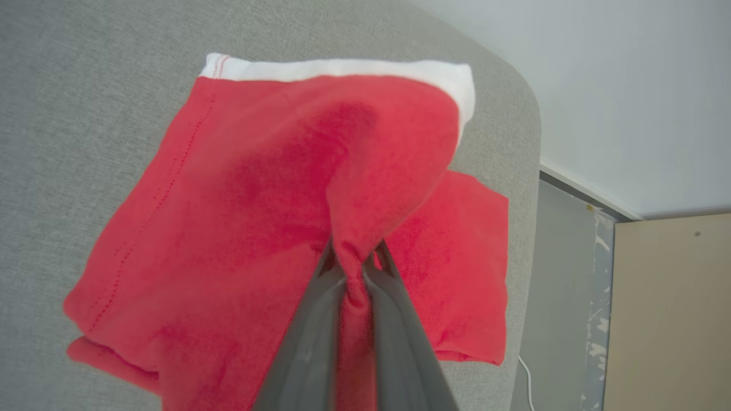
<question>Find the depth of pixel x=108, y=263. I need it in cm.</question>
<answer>16.7 centimeters</answer>
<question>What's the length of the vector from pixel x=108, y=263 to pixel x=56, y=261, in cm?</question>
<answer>3.0 centimeters</answer>
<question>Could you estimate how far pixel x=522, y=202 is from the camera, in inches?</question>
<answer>12.7 inches</answer>
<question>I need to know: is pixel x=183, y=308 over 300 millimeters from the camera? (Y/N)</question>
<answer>N</answer>
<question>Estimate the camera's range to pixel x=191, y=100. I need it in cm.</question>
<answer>18.7 centimeters</answer>
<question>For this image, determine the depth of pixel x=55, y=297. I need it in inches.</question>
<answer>6.3 inches</answer>
